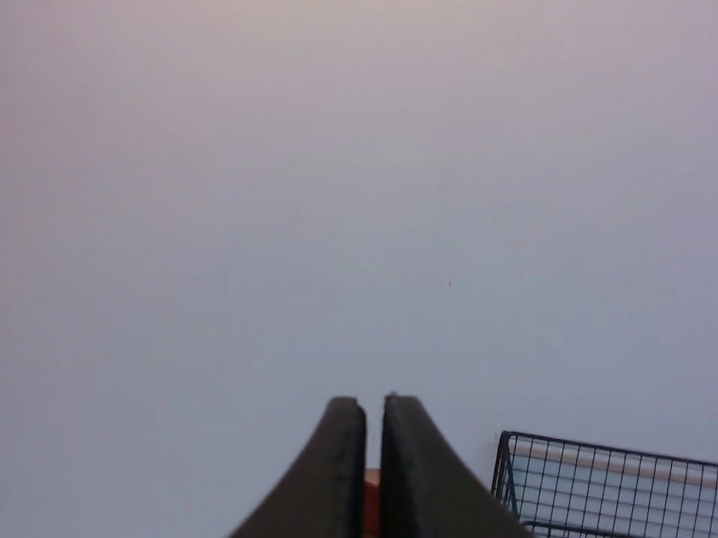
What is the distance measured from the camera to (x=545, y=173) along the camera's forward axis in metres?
0.548

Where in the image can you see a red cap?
(372, 501)

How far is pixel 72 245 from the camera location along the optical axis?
0.535m

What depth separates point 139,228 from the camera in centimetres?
53.7

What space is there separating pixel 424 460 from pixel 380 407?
47.3 cm

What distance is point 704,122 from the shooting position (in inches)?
21.59

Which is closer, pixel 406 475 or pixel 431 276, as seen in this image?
pixel 406 475

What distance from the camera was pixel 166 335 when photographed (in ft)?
1.779

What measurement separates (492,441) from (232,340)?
0.230m

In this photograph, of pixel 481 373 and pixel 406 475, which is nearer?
pixel 406 475

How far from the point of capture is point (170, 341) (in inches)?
21.36

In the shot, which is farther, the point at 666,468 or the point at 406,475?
the point at 666,468

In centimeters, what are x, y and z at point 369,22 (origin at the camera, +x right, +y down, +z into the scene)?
(0.8, -19.4, 53.6)

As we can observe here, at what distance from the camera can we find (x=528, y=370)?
55.9 cm

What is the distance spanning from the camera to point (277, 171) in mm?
540

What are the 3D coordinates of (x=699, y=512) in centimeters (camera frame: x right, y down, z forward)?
(28.9, 20.7, 57.2)

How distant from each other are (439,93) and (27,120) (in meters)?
0.323

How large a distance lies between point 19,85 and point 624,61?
47.6 cm
